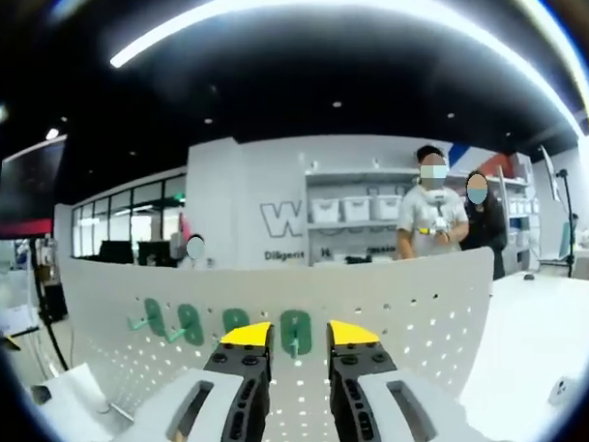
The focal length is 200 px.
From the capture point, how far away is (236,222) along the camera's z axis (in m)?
2.705

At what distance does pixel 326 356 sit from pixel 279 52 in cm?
213.2

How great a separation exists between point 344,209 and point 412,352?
1945 mm

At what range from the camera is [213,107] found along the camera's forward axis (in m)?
2.105

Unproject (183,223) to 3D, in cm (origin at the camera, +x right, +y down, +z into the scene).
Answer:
(-148.7, 2.9, 246.2)

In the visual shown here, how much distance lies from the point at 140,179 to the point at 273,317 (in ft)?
16.270

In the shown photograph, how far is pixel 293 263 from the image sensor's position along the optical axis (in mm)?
2647

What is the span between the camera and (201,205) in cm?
265.9

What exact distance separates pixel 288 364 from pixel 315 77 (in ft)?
7.596

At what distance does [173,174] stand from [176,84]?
2238 millimetres

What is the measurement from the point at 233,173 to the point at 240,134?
59.9 centimetres

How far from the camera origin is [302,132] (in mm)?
2773

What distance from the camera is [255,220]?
2755 millimetres

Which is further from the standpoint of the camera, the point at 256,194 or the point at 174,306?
the point at 256,194

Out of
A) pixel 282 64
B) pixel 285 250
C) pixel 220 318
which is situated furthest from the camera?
pixel 285 250

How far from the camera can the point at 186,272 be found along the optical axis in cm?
16.6

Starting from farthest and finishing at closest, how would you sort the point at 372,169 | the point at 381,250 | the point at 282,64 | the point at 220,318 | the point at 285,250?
1. the point at 285,250
2. the point at 381,250
3. the point at 372,169
4. the point at 282,64
5. the point at 220,318

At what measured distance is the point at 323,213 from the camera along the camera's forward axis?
2.044 m

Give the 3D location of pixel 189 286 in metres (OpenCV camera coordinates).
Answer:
(-0.098, 0.060, 0.165)

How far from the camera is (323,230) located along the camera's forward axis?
8.246 ft

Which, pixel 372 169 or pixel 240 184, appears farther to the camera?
pixel 240 184

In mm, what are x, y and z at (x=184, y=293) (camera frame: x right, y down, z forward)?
(-104, 67, 165)
